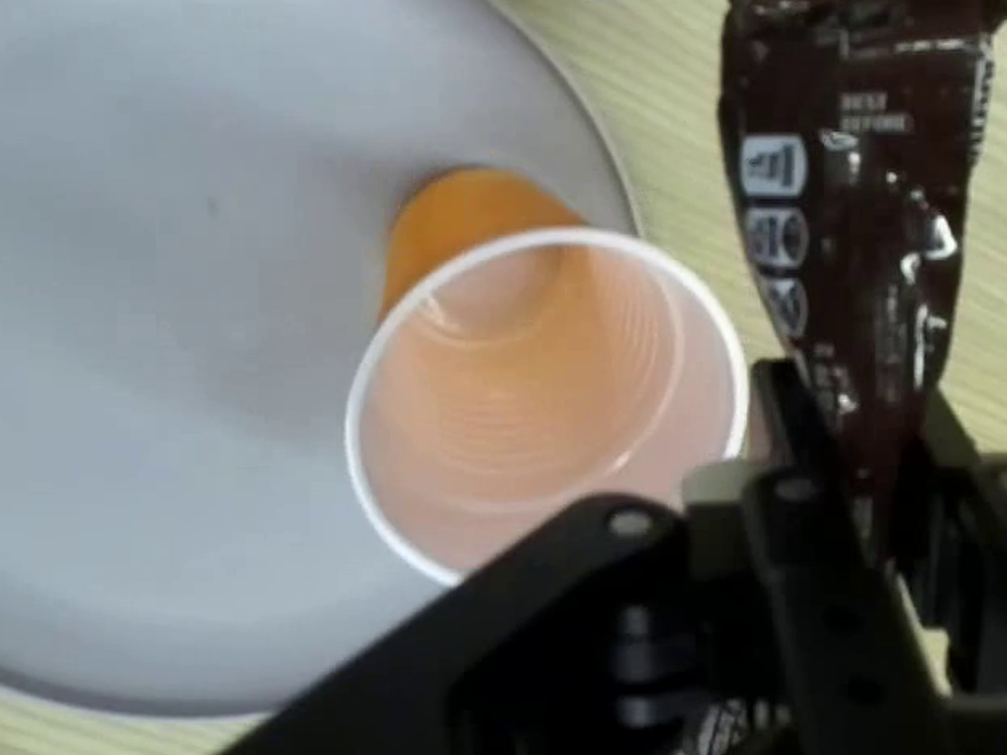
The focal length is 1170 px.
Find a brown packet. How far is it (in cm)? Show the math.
Pixel: (856, 65)
Opposite edges: (734, 205), (961, 250)
Span in pixels = sqrt((961 - 734)^2 + (250 - 205)^2) = 231 px
True span: about 2.7 cm
Distance from the camera = focal length * true span / span in pixels = 1170 * 2.7 / 231 = 13.7 cm
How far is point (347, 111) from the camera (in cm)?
34.4
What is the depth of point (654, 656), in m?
0.120
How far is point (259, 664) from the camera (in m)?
0.401
